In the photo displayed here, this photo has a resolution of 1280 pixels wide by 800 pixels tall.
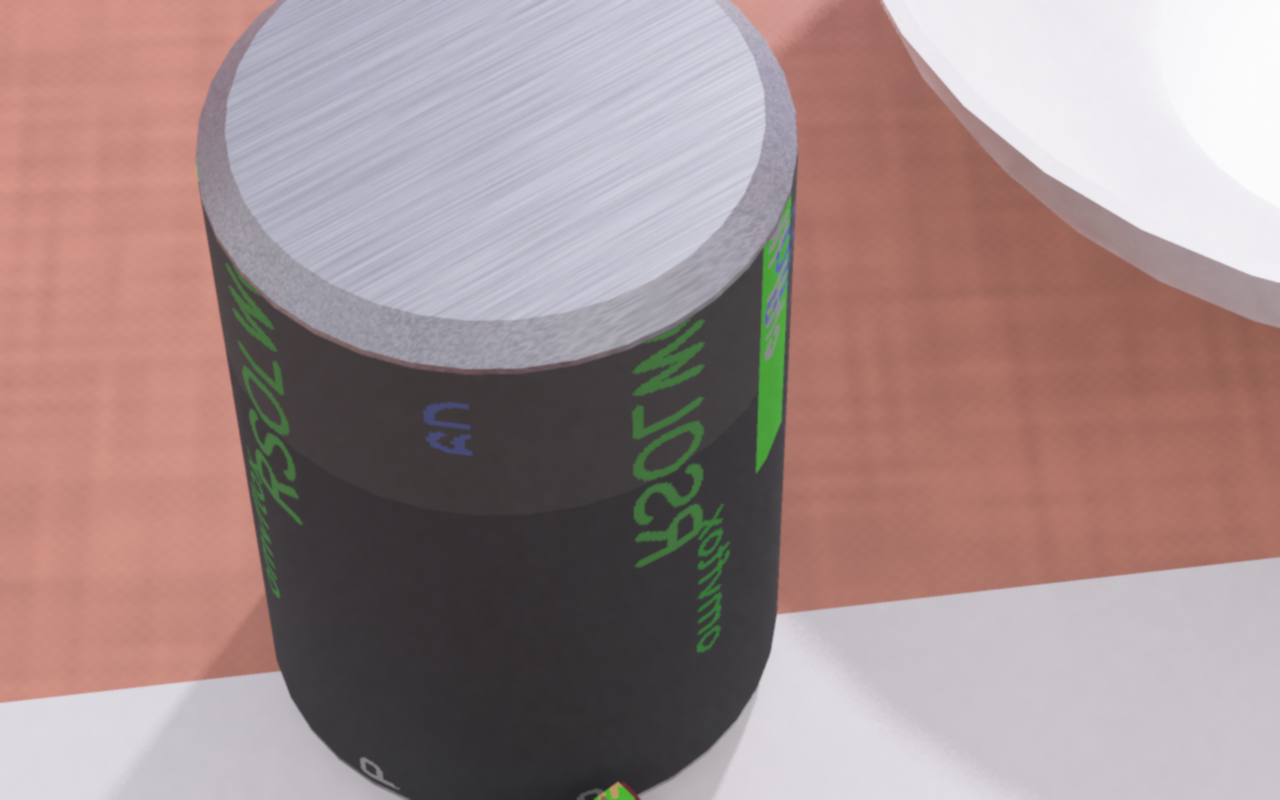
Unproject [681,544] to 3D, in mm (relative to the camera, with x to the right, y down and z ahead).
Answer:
(5, 19, 432)

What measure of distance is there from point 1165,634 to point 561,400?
13.5 centimetres

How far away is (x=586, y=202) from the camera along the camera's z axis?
40.2cm

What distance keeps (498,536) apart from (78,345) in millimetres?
137

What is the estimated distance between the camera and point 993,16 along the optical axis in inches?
21.70

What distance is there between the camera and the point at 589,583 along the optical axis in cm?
42.8

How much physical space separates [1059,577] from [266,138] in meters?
0.155

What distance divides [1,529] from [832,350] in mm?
131

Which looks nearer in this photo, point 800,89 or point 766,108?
point 766,108

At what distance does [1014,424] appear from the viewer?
521 millimetres

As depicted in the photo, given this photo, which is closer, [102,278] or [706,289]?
[706,289]

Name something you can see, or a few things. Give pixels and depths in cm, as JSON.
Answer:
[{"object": "can", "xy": [509, 376], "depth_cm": 39.3}]

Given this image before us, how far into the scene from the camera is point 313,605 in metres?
0.449

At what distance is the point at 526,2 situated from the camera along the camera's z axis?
422 millimetres

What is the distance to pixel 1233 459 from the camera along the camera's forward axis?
1.694 feet

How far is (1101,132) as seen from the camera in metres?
0.549

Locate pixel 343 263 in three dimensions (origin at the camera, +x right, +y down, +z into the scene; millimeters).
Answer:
(-35, -16, 396)

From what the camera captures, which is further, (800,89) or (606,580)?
(800,89)
